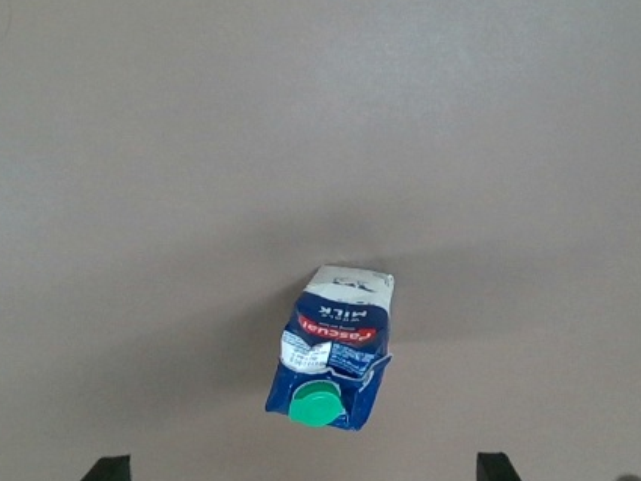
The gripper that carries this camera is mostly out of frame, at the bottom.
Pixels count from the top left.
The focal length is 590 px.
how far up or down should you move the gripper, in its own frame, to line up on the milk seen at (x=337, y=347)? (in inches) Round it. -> Down 1 inch.
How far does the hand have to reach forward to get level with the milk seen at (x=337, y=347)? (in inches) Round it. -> 8 inches.
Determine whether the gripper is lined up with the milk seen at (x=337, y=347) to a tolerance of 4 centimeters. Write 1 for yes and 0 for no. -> 1
